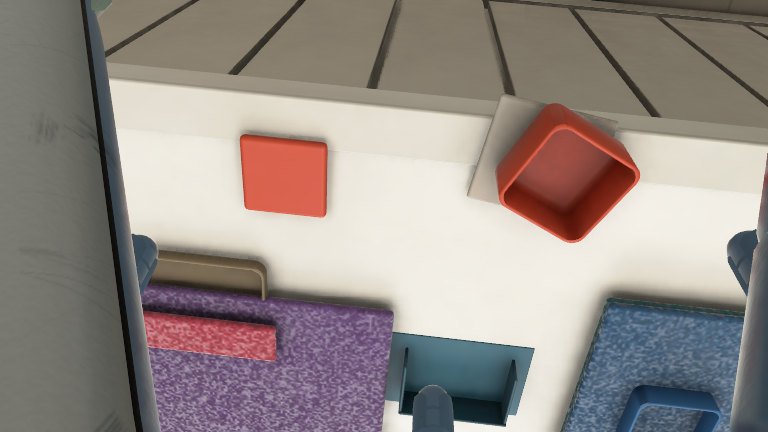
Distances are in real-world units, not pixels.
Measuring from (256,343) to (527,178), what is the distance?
270 mm

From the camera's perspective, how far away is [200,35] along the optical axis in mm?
747

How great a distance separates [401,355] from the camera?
55.1 centimetres

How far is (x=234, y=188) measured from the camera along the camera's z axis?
473 millimetres

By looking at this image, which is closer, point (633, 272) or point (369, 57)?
point (633, 272)

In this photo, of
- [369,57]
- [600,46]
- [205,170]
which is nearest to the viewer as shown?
[205,170]

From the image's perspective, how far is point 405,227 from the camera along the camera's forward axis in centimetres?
47.8

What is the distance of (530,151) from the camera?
38.6 centimetres

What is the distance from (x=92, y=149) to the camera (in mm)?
55

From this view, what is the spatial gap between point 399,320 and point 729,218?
0.902 ft

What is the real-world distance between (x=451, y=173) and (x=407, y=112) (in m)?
0.059

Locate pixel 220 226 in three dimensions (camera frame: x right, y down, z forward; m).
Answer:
(-0.135, 0.009, 0.493)

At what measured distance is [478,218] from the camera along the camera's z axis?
46.8 centimetres

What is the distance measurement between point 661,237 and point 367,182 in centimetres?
23.2

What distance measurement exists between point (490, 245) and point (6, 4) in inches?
17.35

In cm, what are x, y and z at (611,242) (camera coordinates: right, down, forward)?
(17.9, 2.1, 46.9)

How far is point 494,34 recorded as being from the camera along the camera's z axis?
90.3 centimetres

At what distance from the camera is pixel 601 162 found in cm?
42.3

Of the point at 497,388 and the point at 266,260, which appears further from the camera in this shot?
the point at 497,388

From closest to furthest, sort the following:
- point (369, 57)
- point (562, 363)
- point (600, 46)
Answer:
point (562, 363) < point (369, 57) < point (600, 46)

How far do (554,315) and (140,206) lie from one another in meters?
0.360

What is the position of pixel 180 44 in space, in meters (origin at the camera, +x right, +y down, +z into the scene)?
(-0.243, -0.204, 0.711)

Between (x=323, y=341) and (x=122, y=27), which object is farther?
(x=122, y=27)
